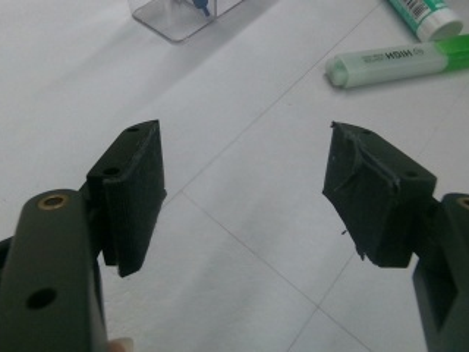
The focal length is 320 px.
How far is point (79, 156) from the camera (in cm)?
19.2
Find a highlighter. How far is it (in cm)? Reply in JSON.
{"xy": [380, 65], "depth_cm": 21.2}
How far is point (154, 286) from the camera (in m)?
0.154
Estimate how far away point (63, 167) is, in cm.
18.8
